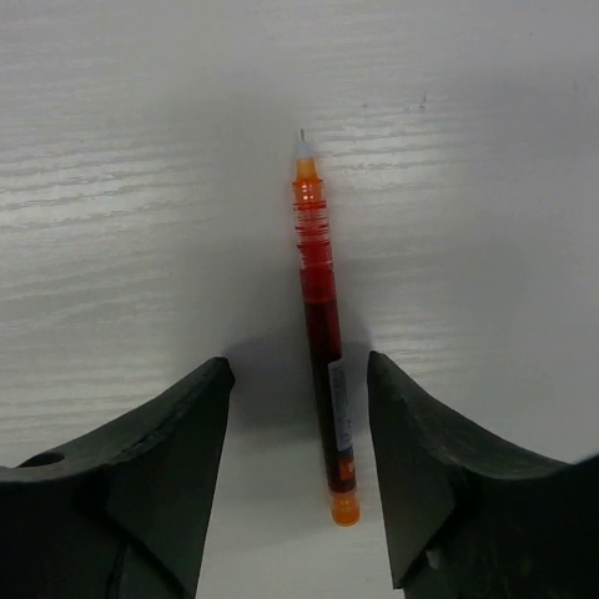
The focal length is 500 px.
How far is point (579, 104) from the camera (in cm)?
14.1
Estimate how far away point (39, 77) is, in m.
0.125
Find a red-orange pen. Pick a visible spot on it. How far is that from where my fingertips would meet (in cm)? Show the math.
Where the fingertips would meet: at (297, 367), depth ≈ 14.9 cm
Red-orange pen: at (310, 211), depth ≈ 13.5 cm
Forward = object depth - fingertip depth = 13.5 - 14.9 = -1.4 cm
Right of the fingertips ≈ 0.4 cm
Down from the fingertips ≈ -4.4 cm
Total distance = √(forward² + right² + down²) = √((-1.4)² + 0.4² + (-4.4)²) = 4.6 cm
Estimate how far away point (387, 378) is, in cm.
11.8
